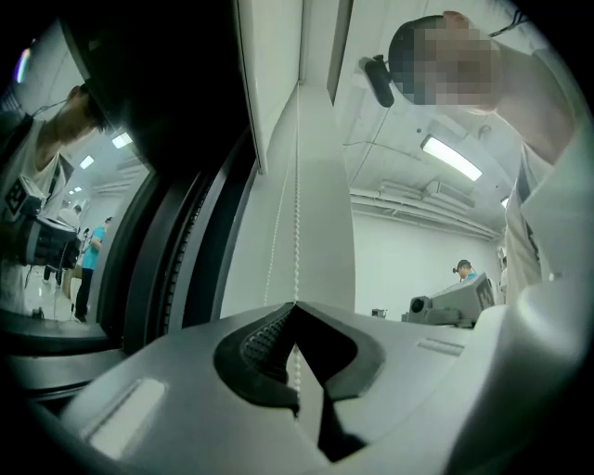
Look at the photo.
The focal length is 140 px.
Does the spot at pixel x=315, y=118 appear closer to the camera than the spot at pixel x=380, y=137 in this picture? Yes
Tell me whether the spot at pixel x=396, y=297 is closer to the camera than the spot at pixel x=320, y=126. No
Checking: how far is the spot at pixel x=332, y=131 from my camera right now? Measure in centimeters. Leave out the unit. 40.7
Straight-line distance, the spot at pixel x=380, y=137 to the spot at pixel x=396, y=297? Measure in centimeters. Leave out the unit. 227.2
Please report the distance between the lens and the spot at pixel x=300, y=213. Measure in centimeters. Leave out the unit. 28.3
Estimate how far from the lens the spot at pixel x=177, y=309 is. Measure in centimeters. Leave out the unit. 15.1
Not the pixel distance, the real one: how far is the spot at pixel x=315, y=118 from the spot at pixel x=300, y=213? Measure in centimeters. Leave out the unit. 44.7
